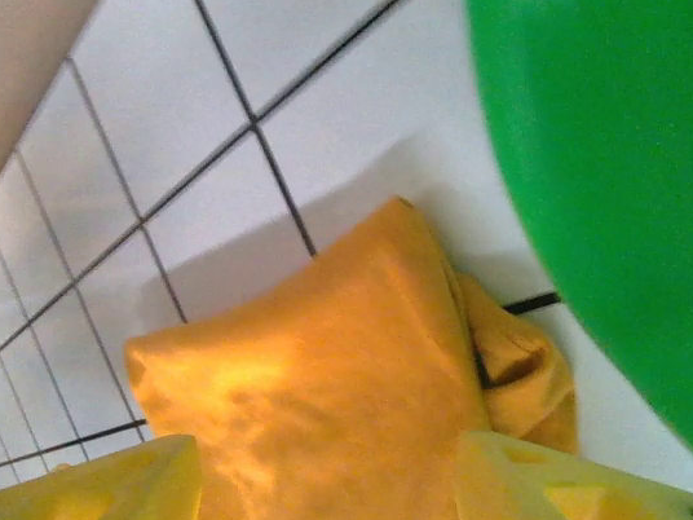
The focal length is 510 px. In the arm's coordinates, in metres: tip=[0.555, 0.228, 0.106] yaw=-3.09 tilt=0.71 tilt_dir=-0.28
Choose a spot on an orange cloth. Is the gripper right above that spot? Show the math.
Orange cloth: at (329, 395)
Where the gripper would land: (473, 346)
Gap right in the image ~ -0.047 m
Gap up in the image ~ -0.028 m
Image right, in the arm's axes = (cos(yaw), sin(yaw)) = (cos(-3.09), sin(-3.09)) = (-0.999, -0.052)
Image up, in the arm's axes = (-sin(yaw), cos(yaw)) = (0.052, -0.999)
Move = gap right * image right + gap up * image up = -0.047 * (-0.999, -0.052) + (-0.028) * (0.052, -0.999) = (0.045, 0.030) m
New position = tip + move = (0.555, 0.228) + (0.045, 0.030) = (0.600, 0.258) m
Length of the move = sqrt(0.045**2 + 0.030**2) = 0.054 m
Lined up (within 0.02 m)? 0.054 >= 0.02, so no
